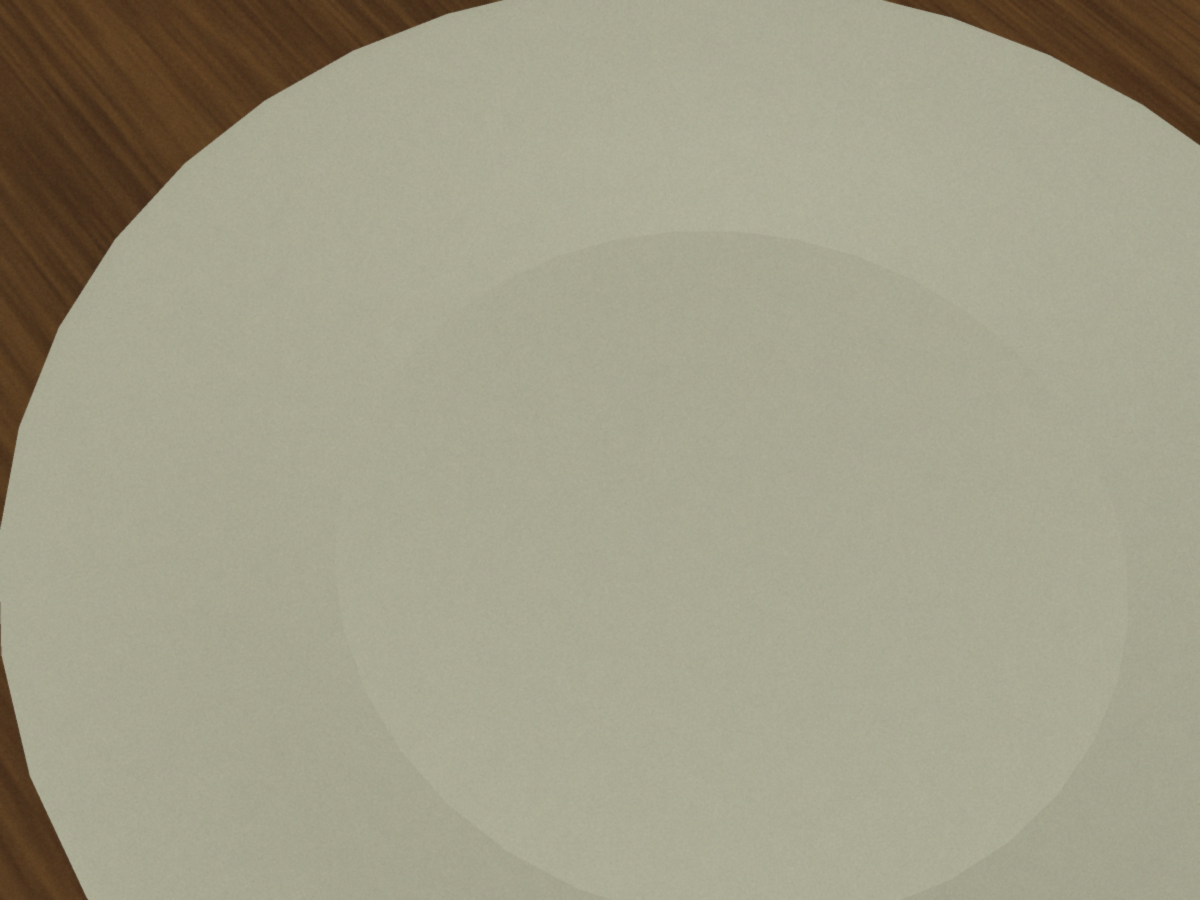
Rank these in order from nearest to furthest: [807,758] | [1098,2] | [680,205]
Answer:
[807,758], [680,205], [1098,2]

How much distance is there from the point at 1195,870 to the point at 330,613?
0.141 meters

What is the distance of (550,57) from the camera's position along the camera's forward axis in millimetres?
333

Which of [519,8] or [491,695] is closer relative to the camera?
[491,695]

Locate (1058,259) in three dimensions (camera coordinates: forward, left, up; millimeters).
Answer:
(320, -87, 36)

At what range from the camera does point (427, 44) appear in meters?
0.328

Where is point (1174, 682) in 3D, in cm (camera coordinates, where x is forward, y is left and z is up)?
(27.6, -9.4, -3.8)

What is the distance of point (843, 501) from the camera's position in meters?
0.296

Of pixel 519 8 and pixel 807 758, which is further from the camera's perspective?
pixel 519 8

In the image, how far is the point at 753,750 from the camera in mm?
270

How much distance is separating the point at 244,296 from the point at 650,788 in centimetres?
11.4

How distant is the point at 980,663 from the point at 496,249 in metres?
0.118

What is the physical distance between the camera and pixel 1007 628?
0.284 meters

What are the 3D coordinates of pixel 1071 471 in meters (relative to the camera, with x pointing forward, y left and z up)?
(0.301, -0.084, -0.004)

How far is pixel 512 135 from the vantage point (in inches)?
12.91

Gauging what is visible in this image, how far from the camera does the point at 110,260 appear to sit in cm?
29.5

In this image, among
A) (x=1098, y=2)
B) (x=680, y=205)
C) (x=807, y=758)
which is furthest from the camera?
(x=1098, y=2)

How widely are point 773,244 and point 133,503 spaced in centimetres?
13.0

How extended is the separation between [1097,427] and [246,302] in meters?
0.155

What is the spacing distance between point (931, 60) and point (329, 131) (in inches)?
4.67

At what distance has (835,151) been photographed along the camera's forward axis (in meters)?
0.332

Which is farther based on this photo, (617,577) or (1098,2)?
(1098,2)

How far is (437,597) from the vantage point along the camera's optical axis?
0.282m
